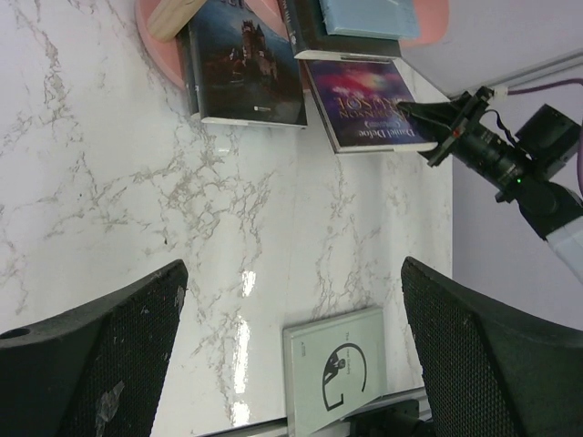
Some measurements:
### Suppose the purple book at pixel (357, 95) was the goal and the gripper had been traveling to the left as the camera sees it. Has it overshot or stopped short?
Overshot.

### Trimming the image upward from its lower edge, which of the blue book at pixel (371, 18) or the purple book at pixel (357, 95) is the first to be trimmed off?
The purple book.

